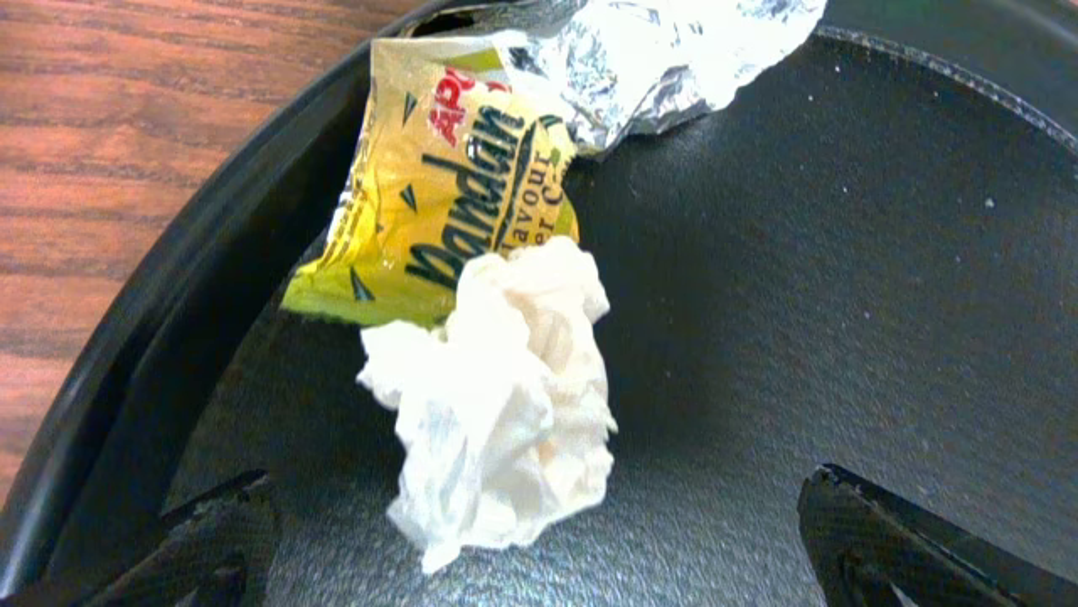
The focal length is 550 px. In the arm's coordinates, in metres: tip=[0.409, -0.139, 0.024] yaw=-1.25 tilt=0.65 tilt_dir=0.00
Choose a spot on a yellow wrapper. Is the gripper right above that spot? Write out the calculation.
Yellow wrapper: pixel (455, 196)
Where the gripper would land: (507, 473)
Offset right in the image ≈ -0.016 m
Offset up in the image ≈ 0.054 m
Image right, in the arm's axes = (cos(yaw), sin(yaw)) = (cos(-1.25), sin(-1.25)) = (0.315, -0.949)
Image up, in the arm's axes = (-sin(yaw), cos(yaw)) = (0.949, 0.315)
Move = offset right × image right + offset up × image up = -0.016 × (0.315, -0.949) + 0.054 × (0.949, 0.315) = (0.046, 0.032) m
Target = tip + move = (0.409, -0.139) + (0.046, 0.032) = (0.455, -0.107) m
Distance to move = √(0.046² + 0.032²) = 0.056 m
Lined up (within 0.02 m)? 0.056 ≥ 0.02, so no
